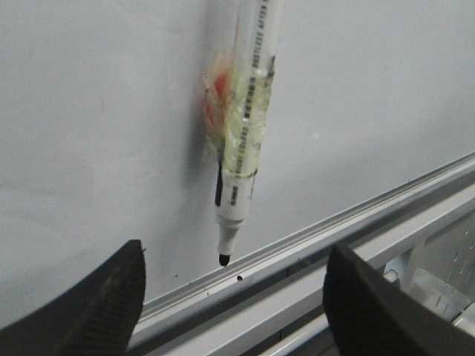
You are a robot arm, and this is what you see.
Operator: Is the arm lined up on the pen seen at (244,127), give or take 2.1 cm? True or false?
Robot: false
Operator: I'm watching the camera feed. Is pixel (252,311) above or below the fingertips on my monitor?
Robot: below
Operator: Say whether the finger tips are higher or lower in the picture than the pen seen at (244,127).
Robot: lower
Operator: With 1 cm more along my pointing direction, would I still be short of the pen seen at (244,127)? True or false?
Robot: true
